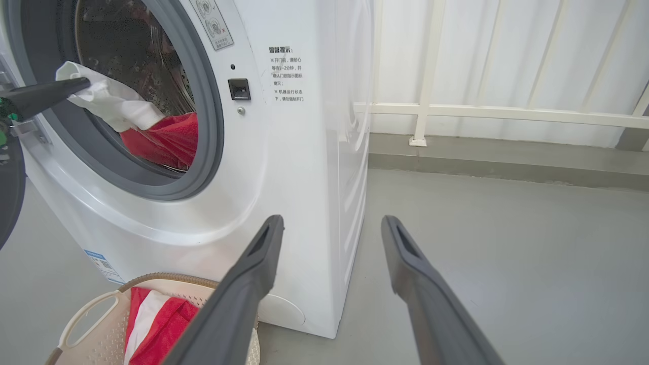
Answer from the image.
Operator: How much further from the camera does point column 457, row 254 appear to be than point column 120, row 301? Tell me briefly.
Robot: About 22.9 centimeters.
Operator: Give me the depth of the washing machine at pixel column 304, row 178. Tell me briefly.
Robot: Its depth is about 28.8 centimeters.
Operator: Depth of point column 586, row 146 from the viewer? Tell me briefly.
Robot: 106.7 centimeters.
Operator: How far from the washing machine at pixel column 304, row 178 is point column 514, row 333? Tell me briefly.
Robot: I'd say 55.2 centimeters.
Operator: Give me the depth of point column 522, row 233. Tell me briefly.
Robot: Depth: 73.7 centimeters.
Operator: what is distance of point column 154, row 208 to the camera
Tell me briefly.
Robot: Approximately 42.9 centimeters.
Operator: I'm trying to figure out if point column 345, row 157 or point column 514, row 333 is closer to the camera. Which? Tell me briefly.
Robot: That's point column 345, row 157.
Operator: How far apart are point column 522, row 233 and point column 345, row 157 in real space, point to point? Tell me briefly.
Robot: approx 69.7 centimeters
